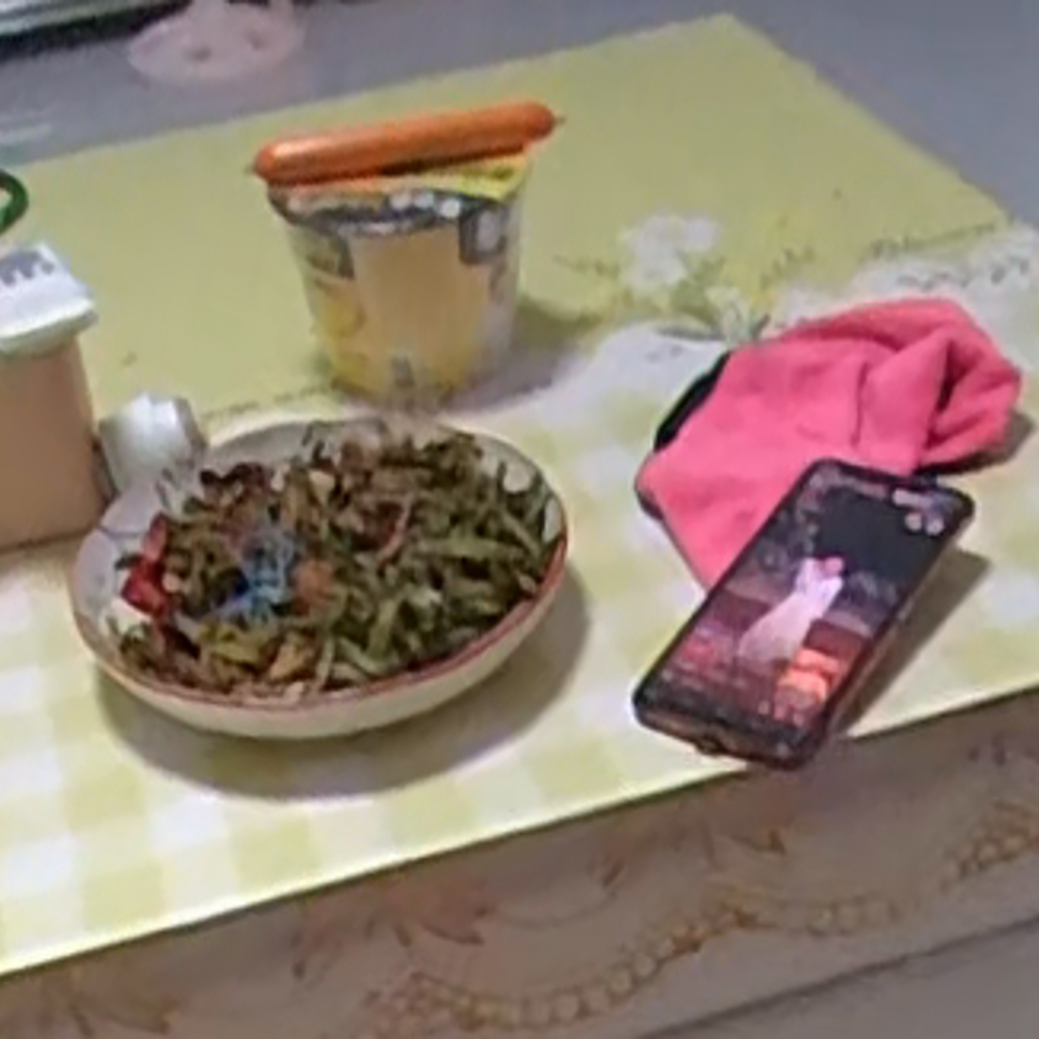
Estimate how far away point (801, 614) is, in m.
0.734
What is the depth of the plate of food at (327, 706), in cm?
78.9
